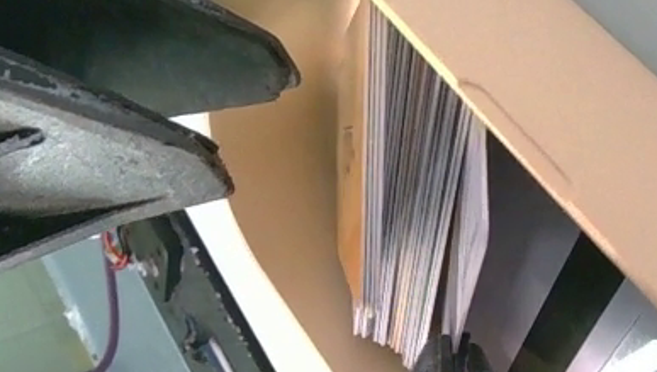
Operator: What distance separates the point at 374,126 from the point at 418,109 in millimetres?
Robot: Around 14 mm.
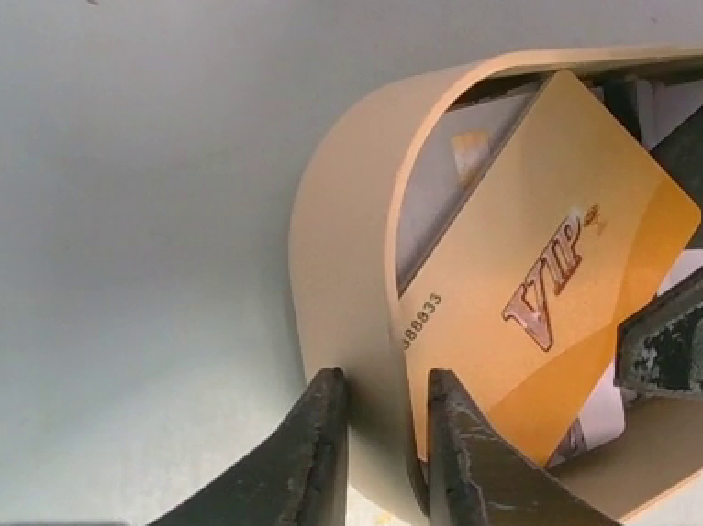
Operator: What distance separates the point at 696,328 from the point at 579,153 in millimetres?
Robot: Around 48 mm.
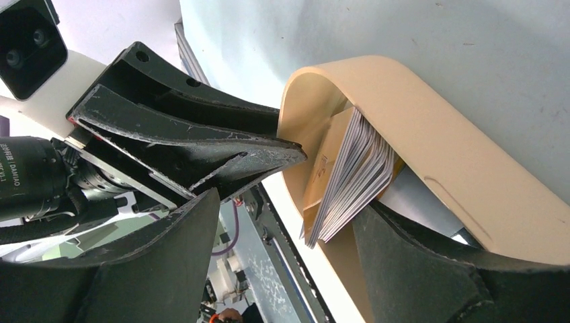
Operator: What distance separates the point at 191,157 from the point at 181,284 in millimetres?
Robot: Around 98 mm.
